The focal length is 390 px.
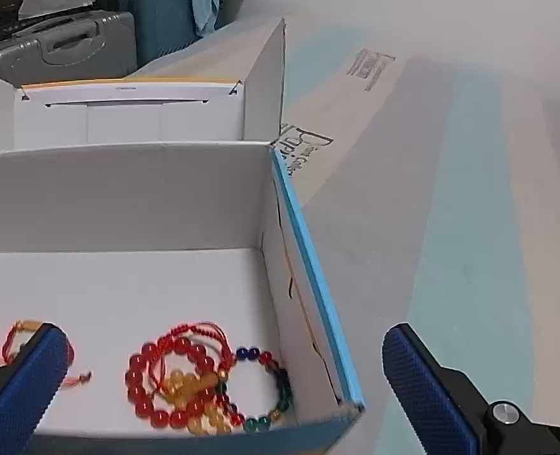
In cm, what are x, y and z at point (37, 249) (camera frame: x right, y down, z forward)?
(-24.4, 2.3, 34.1)

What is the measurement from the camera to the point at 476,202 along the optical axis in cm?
54.0

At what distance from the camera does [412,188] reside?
1.782 feet

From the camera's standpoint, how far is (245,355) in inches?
11.60

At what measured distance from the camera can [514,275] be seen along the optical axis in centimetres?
41.7

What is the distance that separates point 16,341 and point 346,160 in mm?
492

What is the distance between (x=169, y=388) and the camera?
0.863ft

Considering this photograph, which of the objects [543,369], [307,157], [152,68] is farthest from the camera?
[152,68]

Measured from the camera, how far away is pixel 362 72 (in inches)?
36.94

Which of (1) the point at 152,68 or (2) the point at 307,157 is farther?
(1) the point at 152,68

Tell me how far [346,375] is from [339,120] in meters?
0.609

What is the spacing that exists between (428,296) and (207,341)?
0.220 meters

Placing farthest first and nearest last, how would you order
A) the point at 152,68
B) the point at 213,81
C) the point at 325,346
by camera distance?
1. the point at 152,68
2. the point at 213,81
3. the point at 325,346

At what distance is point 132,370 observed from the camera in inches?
10.45

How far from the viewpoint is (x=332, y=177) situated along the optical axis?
537mm

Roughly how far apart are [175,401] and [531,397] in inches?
12.24

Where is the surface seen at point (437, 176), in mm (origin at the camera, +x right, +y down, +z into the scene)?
(253, -79, 586)

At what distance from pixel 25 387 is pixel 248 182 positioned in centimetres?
28.3

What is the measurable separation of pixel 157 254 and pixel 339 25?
109.4 centimetres

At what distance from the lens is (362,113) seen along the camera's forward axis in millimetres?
755

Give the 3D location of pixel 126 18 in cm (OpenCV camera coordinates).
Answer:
(-37.5, -53.1, 83.2)

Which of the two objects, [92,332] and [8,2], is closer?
[92,332]

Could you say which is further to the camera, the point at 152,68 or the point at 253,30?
the point at 253,30
